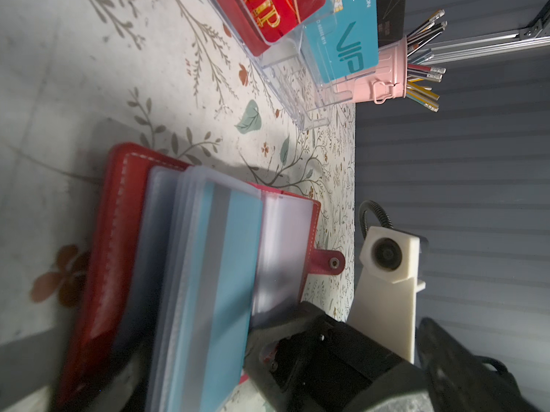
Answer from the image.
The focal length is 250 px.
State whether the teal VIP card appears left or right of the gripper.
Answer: Should be right.
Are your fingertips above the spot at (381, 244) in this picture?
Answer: No.
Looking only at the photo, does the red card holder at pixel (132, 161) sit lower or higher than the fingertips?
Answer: In the photo, the red card holder at pixel (132, 161) appears higher than the fingertips.
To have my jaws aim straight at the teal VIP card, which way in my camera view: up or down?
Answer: Camera frame says up.
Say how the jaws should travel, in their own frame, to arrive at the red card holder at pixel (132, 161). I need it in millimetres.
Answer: Shift 51 mm to the left, 60 mm up and 14 mm forward.
